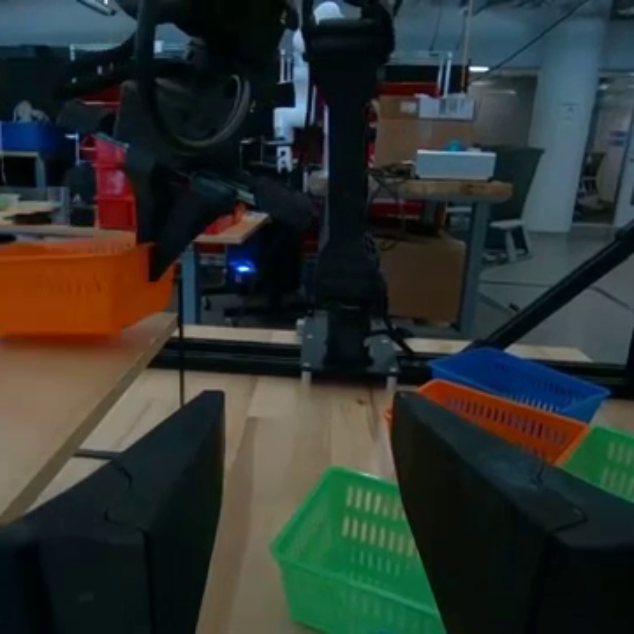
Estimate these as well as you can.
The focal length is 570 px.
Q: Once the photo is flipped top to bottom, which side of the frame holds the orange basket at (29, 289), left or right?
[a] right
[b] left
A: [b] left
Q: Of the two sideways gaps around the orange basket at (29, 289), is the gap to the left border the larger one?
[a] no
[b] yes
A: [a] no
